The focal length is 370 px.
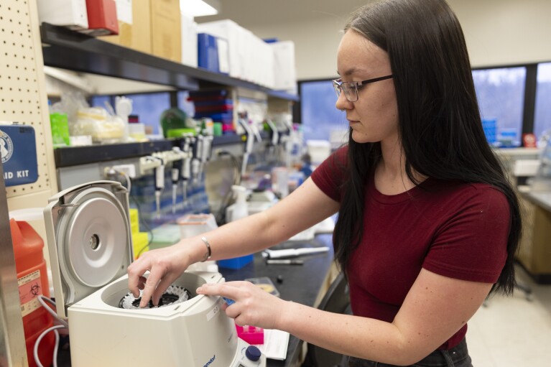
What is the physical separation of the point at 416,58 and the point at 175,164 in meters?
1.35

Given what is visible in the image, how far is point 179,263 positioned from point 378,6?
753 millimetres

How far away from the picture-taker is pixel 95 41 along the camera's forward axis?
3.89ft

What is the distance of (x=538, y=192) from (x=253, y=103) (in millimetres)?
2772

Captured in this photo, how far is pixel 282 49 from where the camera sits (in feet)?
11.6

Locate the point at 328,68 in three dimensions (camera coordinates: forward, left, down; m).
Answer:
(4.70, -0.67, -1.44)

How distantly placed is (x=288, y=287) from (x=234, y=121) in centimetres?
149

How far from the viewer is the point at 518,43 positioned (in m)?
4.09

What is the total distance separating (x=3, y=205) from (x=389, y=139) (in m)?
0.84

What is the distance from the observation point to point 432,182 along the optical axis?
88 cm

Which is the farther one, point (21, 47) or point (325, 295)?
point (325, 295)

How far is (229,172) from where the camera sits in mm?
2977

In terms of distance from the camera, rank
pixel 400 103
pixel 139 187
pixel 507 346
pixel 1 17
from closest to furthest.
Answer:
pixel 400 103 → pixel 1 17 → pixel 139 187 → pixel 507 346

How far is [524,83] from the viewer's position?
4.21 m

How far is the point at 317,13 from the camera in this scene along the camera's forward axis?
182 inches

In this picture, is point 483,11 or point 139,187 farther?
point 483,11

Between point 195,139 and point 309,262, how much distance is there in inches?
33.0

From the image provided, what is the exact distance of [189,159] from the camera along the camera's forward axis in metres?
1.89

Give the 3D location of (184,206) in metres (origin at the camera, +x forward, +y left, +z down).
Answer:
(2.19, 0.53, 0.13)

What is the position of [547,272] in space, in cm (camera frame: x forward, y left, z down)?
(335, -243, 80)

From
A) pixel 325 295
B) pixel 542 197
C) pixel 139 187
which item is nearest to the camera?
pixel 325 295

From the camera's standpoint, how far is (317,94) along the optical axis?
5.00m

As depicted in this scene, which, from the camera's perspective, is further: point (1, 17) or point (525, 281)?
point (525, 281)
